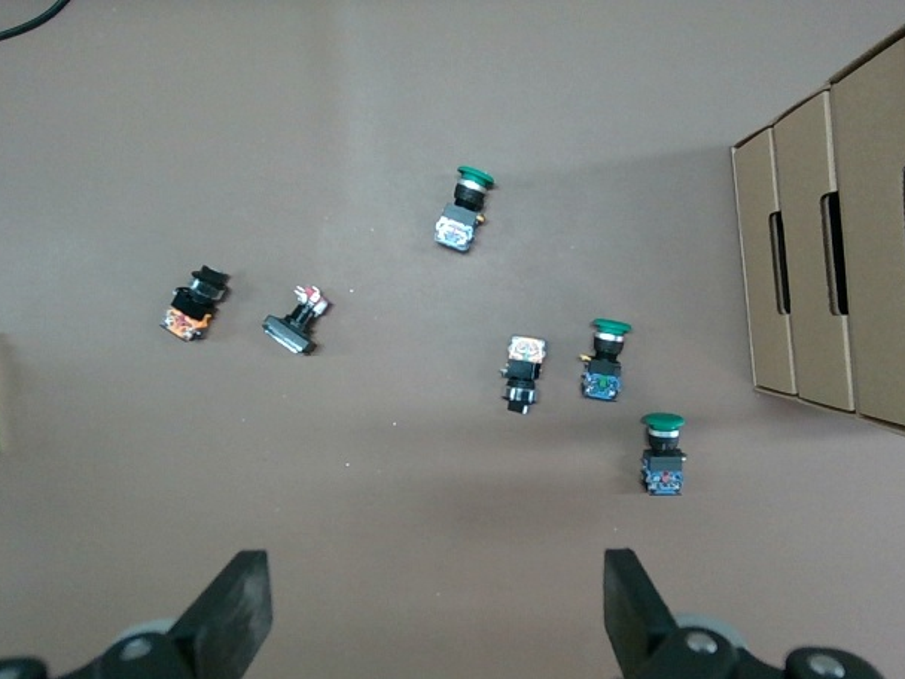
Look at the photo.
1. Relative to the hand, does the cardboard boxes at (850, 253) fall on the left or right?
right
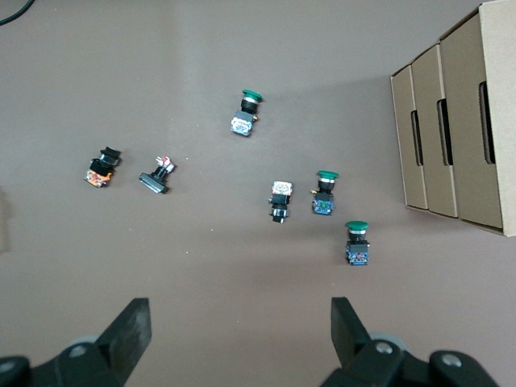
2. Relative to the hand, does the cardboard box at (459, 120) fall on the left or right?
right
